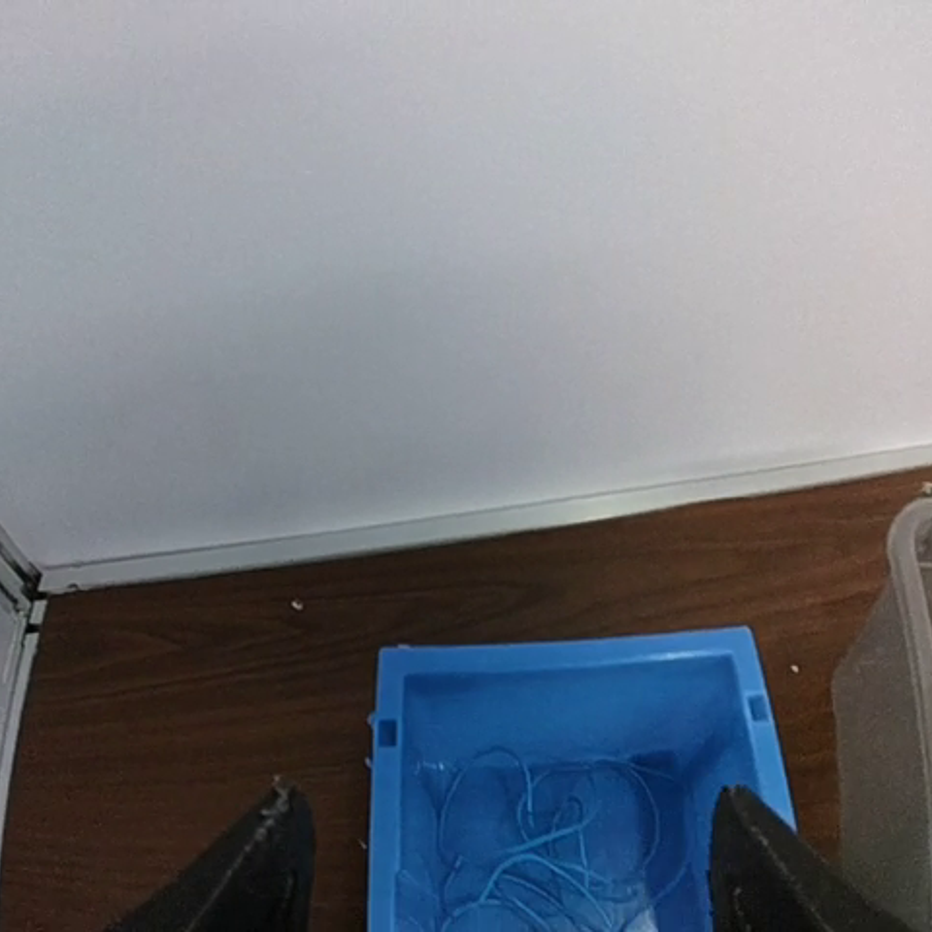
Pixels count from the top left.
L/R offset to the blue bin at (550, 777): right: 2.1 centimetres
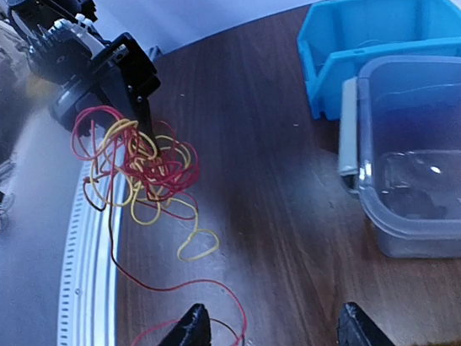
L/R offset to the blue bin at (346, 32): right: 11.7 centimetres
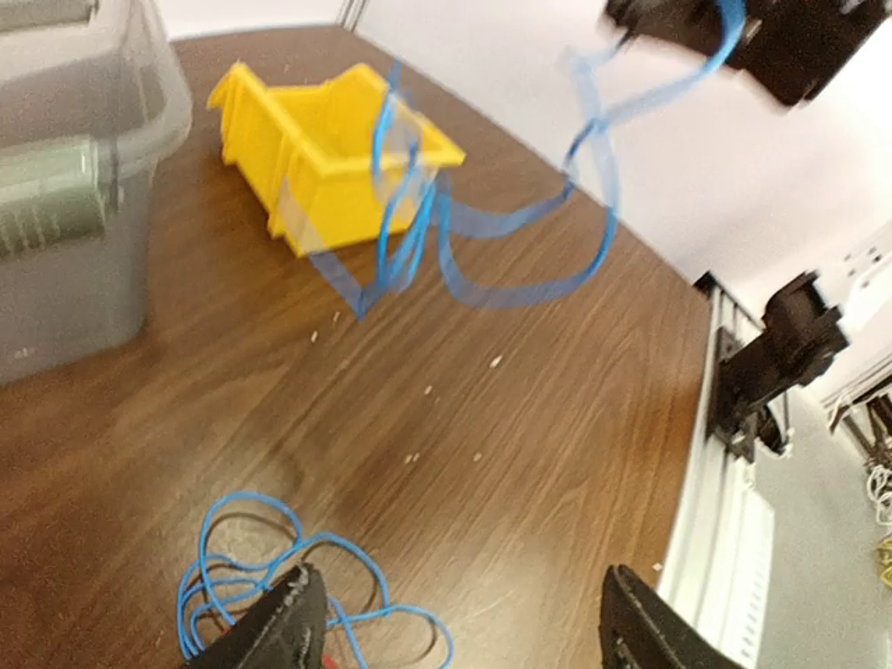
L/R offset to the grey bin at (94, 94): left: 26.7 centimetres
